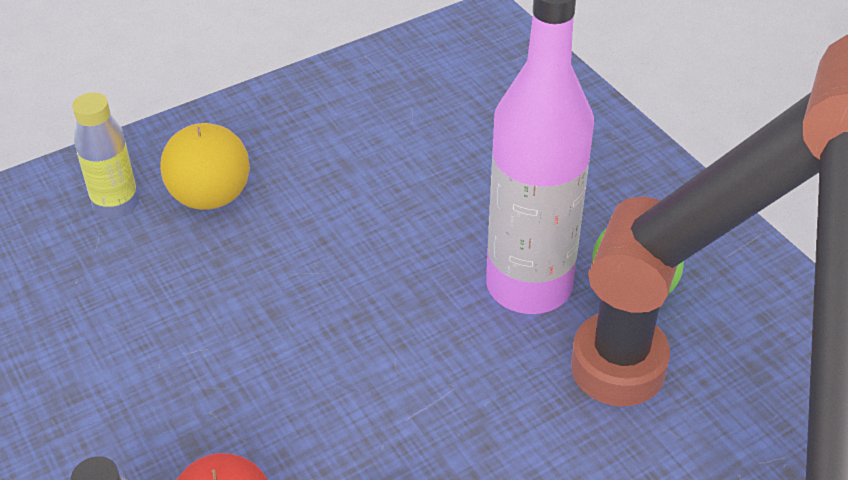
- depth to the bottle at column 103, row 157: 1065 millimetres
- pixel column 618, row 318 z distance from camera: 917 millimetres
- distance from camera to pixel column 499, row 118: 920 millimetres
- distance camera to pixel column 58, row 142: 2300 millimetres
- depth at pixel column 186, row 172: 1074 millimetres
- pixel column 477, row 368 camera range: 997 millimetres
